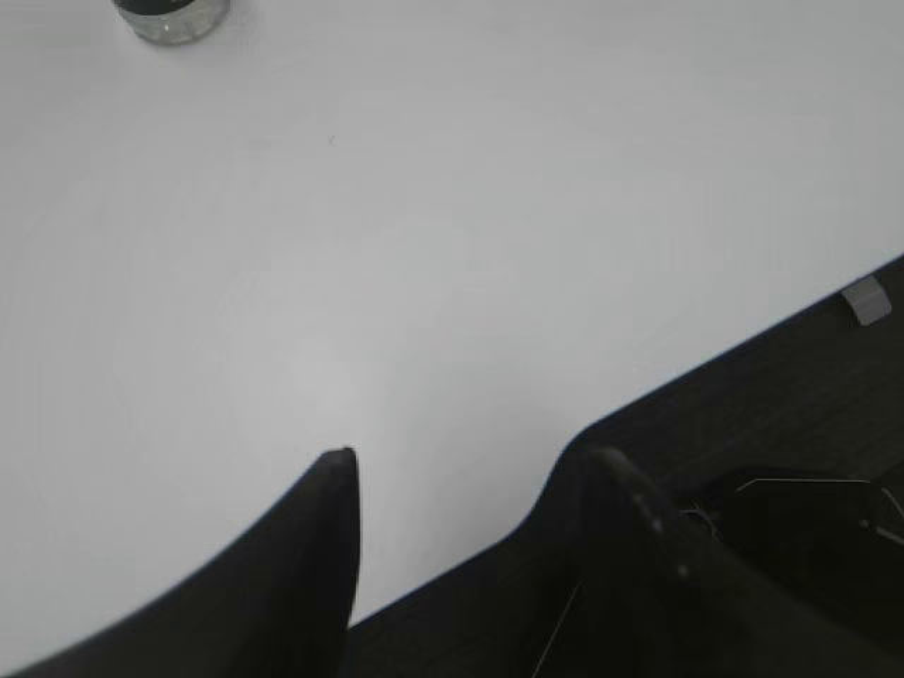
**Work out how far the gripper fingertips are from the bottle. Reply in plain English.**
From the end effector fingertips to the bottle it is 0.354 m.

